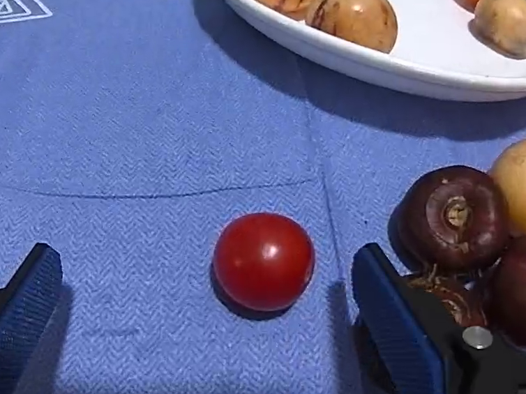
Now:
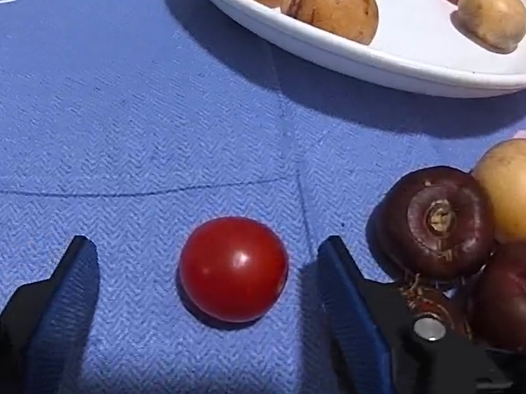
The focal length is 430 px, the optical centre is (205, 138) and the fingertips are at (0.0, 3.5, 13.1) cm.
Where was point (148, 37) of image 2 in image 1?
[180, 50]
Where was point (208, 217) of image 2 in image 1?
[240, 215]
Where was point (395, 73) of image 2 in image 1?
[415, 79]
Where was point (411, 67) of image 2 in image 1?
[429, 74]
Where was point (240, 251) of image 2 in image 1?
[270, 244]
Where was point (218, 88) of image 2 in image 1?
[248, 97]
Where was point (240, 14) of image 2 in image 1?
[267, 27]
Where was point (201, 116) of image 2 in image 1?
[232, 123]
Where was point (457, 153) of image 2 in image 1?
[473, 154]
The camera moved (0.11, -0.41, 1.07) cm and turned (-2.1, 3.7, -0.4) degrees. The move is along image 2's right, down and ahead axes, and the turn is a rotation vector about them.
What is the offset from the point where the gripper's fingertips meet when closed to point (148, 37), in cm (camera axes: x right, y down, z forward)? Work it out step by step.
Same point in image 1: (180, 50)
Lens distortion: small
Corrected for the turn = (180, 50) rotated by (2.1, -3.7, 0.4) degrees = (152, 33)
Parallax in x = 152 - 148 = 4 px, too small to triangulate
Depth ≈ 21.2 cm
Right of the camera ≈ -2.9 cm
Down from the camera ≈ -5.1 cm
From the fingertips = (right, down, depth) - fingertips = (-2.9, -5.1, 21.2) - (0.0, 3.5, 13.1) = (-2.9, -8.6, 8.1) cm
Would the fingertips close on that exact spot? no
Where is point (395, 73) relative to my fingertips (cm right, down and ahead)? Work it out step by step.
Same point in image 1: (415, 79)
Lens distortion: too large to triangulate
Depth ≈ 14.9 cm
Right of the camera ≈ 7.1 cm
Down from the camera ≈ -2.4 cm
From the fingertips = (right, down, depth) - fingertips = (7.1, -2.4, 14.9) - (0.0, 3.5, 13.1) = (7.1, -5.9, 1.8) cm
Would the fingertips close on that exact spot? no
